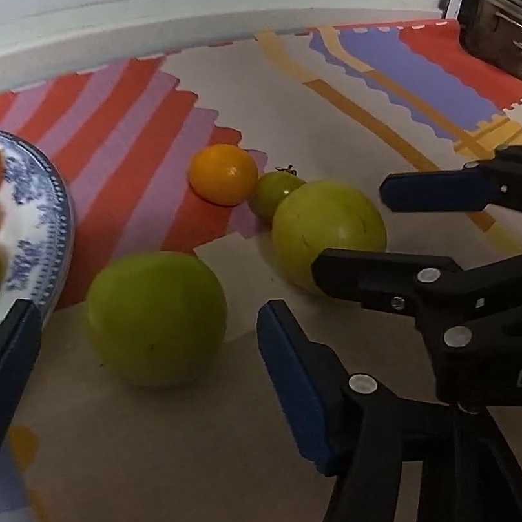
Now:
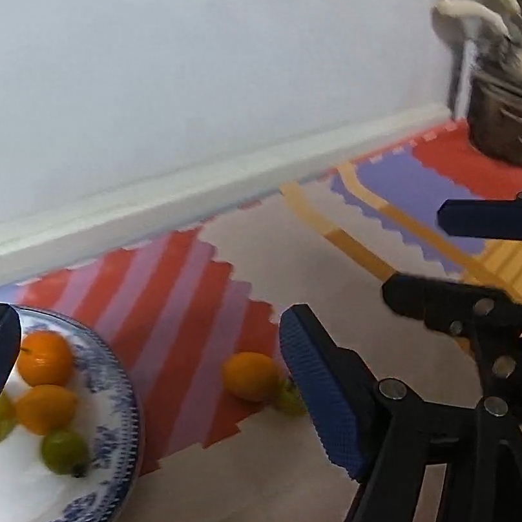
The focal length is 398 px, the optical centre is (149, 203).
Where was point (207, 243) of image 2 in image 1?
[169, 74]
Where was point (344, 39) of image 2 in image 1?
out of view
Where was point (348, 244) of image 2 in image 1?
[329, 93]
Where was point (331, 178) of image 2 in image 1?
[311, 36]
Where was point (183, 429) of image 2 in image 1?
[125, 251]
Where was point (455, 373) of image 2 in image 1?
[456, 232]
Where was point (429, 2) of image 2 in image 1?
out of view
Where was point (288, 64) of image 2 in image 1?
out of view
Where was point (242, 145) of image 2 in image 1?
out of view
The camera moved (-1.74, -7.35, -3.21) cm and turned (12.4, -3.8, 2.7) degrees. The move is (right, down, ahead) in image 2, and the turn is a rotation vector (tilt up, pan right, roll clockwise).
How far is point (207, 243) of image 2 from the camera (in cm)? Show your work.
Same point in image 1: (169, 74)
Lens distortion: too large to triangulate
Estimated depth: about 35.9 cm
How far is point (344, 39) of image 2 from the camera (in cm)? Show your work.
Same point in image 1: out of view, so can't triangulate
Estimated depth: about 36.8 cm
